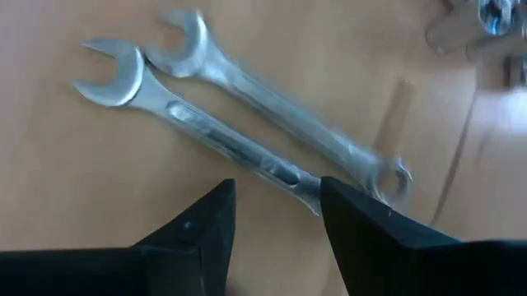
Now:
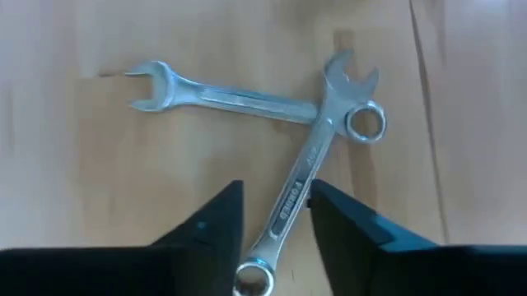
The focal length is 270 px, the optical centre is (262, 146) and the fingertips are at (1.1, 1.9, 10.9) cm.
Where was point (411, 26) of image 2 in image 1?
[465, 115]
